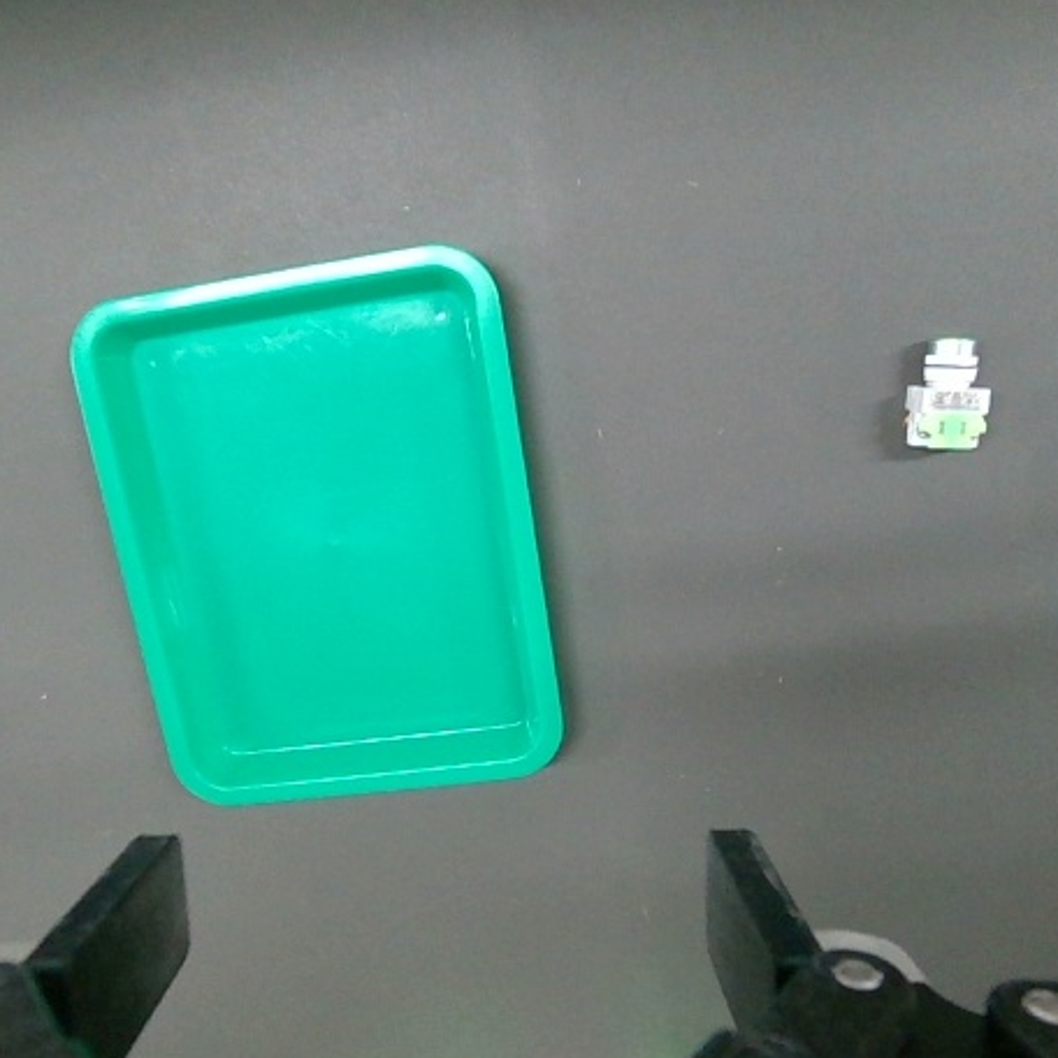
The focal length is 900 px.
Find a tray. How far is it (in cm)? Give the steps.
Pixel: (305, 428)
Edge pixels: (275, 274), (361, 788)
Apparent span = sqrt((361 - 275)**2 + (788 - 274)**2) = 521 px
Actual span ~ 33.1 cm
Depth = focal length * actual span / apparent span = 900 * 33.1 / 521 = 57.2 cm
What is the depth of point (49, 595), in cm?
61.4
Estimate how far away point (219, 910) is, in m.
0.659
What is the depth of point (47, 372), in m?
0.579
